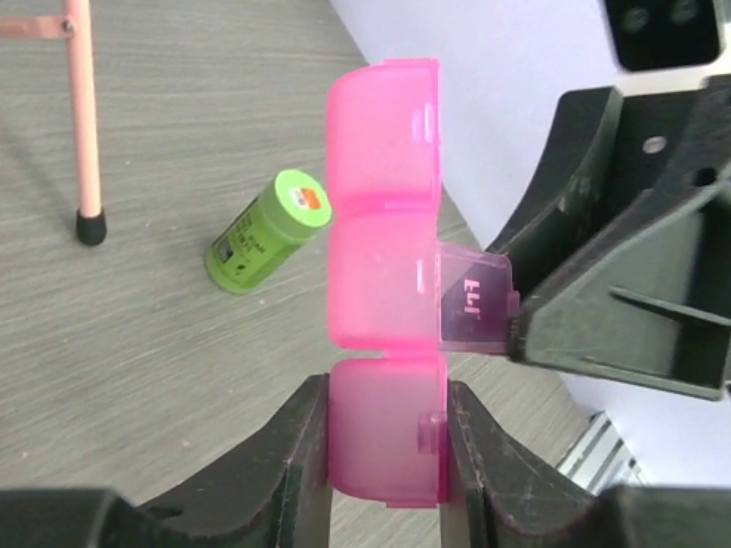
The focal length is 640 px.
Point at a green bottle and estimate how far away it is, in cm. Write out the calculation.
Position in the image: (271, 228)
Opposite edges: (244, 209), (290, 255)
Size in the image = sqrt((290 - 244)^2 + (255 - 209)^2) = 65 px
True size: about 4.8 cm
Depth = focal length * true size / size in the image = 640 * 4.8 / 65 = 47.3 cm
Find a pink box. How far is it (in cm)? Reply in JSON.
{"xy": [385, 273], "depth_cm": 12.1}
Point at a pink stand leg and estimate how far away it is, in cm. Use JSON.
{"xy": [77, 89], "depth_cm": 37.5}
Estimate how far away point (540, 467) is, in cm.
9.1
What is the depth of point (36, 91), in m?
0.48
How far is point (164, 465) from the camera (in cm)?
41.8
